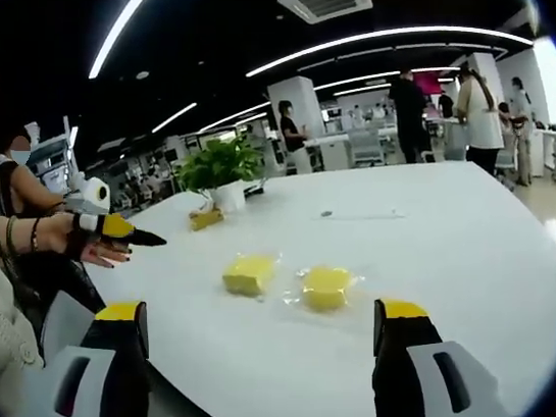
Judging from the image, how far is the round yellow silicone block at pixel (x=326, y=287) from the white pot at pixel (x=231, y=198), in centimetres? 65.7
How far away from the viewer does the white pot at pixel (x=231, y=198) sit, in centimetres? 88.9
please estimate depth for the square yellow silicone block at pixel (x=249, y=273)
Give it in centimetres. 39.6
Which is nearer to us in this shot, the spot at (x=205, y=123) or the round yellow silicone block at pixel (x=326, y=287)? round yellow silicone block at pixel (x=326, y=287)
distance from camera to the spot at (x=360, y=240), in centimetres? 47.8
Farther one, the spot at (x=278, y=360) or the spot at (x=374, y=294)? spot at (x=374, y=294)
